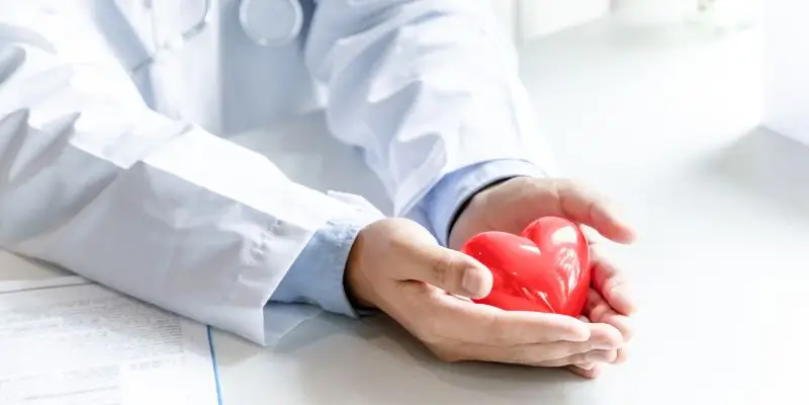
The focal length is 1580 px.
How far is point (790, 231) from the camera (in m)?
1.168
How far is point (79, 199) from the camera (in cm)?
106.5
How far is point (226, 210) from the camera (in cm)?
104.1
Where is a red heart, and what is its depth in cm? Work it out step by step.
Pixel: (536, 266)
Edge pixels: (461, 249), (590, 274)
Apparent size = √((590 - 461)² + (274 - 249)²) = 131 px
Physical size ≈ 8.3 cm
Distance = focal length · physical size / apparent size = 1580 · 8.3 / 131 = 100.1 cm
